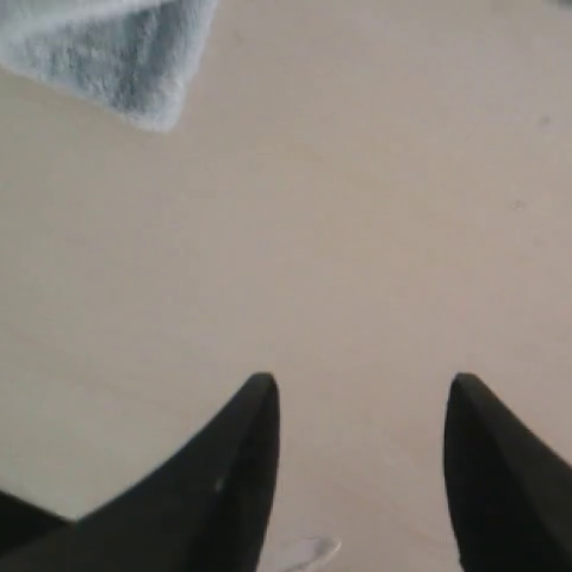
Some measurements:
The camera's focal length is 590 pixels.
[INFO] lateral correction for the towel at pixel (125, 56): left
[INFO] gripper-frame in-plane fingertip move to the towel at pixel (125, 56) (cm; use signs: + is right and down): (-9, -7)
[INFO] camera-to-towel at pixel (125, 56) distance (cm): 22
